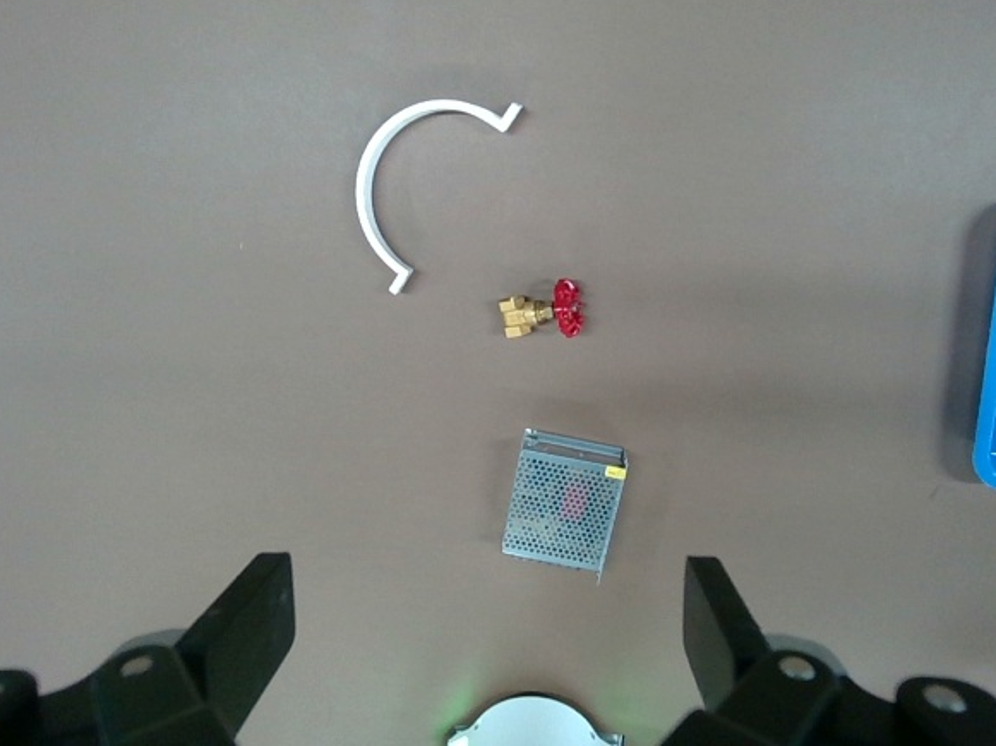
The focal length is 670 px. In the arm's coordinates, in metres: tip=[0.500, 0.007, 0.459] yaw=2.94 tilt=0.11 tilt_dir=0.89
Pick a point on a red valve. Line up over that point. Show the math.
Red valve: pixel (568, 304)
Spot straight below the gripper: (543, 319)
Error right in the picture ≈ 0.022 m
Error up in the picture ≈ 0.016 m
Picture right, in the arm's axes = (cos(yaw), sin(yaw)) = (cos(2.94), sin(2.94)) = (-0.980, 0.200)
Picture up, in the arm's axes = (-sin(yaw), cos(yaw)) = (-0.200, -0.980)
Move = error right × picture right + error up × picture up = 0.022 × (-0.980, 0.200) + 0.016 × (-0.200, -0.980) = (-0.025, -0.011) m
Goal = tip + move = (0.500, 0.007) + (-0.025, -0.011) = (0.475, -0.004) m
Length of the move = √((-0.025)² + (-0.011)²) = 0.027 m
Lined up before the move (within 0.02 m)? 0.027 ≥ 0.02, so no
